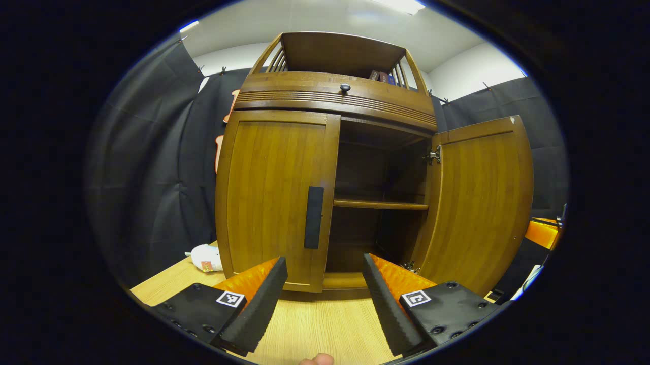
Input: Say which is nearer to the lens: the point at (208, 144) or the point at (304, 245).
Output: point at (304, 245)
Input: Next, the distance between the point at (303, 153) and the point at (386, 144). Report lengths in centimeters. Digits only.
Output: 35.4
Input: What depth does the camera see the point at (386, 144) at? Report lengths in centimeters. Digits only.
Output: 55.0
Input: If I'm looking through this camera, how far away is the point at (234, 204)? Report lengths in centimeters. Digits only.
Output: 32.9
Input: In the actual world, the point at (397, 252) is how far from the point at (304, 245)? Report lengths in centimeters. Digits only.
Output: 37.8
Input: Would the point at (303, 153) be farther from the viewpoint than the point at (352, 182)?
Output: No
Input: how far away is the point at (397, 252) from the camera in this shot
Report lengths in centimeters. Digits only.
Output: 49.6
